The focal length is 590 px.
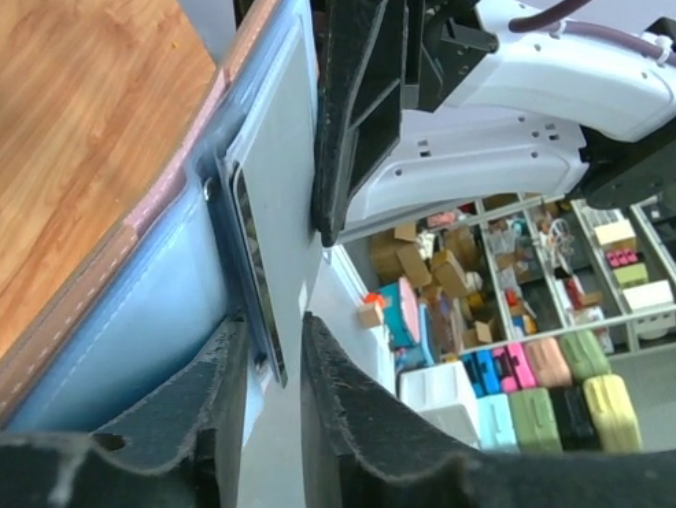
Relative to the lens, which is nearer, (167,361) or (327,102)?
(167,361)

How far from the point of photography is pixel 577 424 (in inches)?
158.74

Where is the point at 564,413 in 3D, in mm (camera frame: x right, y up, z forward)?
(1492, -1066, 4097)

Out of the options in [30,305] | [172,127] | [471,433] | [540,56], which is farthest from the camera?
[471,433]

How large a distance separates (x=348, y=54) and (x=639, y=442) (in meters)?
4.663

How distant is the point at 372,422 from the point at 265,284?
0.070m

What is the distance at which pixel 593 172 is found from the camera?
488 millimetres

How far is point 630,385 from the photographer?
4.485 metres

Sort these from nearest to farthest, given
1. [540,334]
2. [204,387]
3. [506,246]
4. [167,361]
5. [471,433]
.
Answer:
[204,387], [167,361], [471,433], [540,334], [506,246]

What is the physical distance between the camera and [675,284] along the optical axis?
4350 mm

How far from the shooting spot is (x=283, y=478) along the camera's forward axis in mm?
554

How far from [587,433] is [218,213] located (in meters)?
4.354

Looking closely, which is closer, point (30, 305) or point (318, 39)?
point (318, 39)

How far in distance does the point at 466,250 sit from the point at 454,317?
3.310ft

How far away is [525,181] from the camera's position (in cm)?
48.7

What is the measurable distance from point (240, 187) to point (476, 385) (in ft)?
14.239

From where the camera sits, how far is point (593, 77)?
39.3 centimetres

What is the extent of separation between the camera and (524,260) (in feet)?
15.971

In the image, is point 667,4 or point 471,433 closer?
point 667,4

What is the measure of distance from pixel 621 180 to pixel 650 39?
0.107 meters

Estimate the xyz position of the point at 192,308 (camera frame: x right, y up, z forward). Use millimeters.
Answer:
(-31, -11, 122)

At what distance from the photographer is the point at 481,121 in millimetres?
487

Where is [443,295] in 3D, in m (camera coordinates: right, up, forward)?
(0.734, -0.298, 4.308)
